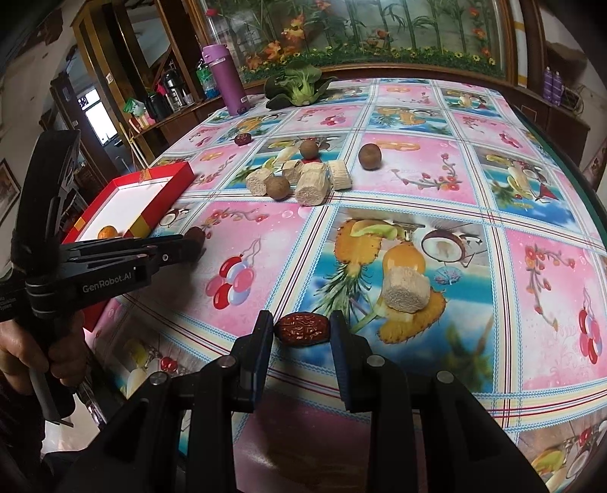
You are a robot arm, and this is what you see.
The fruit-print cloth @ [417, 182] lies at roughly 18.6 centimetres from the camera.
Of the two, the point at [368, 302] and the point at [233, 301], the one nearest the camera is the point at [368, 302].
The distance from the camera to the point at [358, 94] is 40.8 centimetres.
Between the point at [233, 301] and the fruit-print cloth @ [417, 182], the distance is 18.4 centimetres.
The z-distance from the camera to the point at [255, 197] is 22.7 centimetres.
